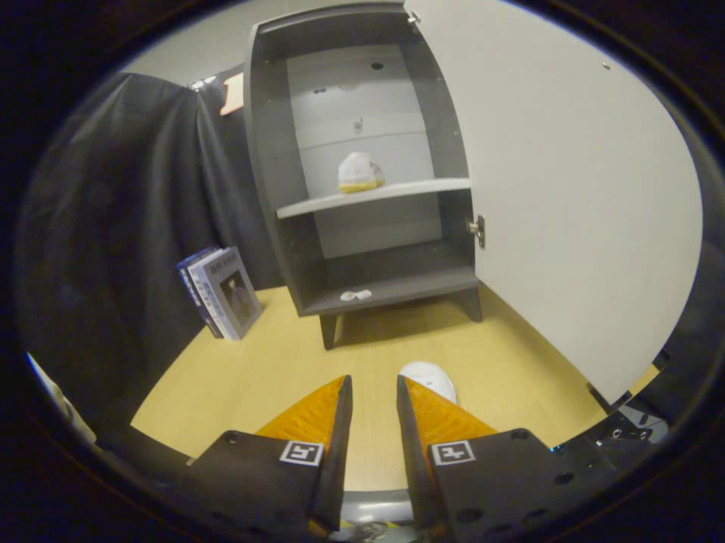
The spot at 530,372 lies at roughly 32.5 cm from the camera.
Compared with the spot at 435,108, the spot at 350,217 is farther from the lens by 24.3 cm.
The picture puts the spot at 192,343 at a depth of 61.1 cm.
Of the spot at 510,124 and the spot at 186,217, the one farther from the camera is the spot at 186,217.
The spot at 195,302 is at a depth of 55.5 cm.
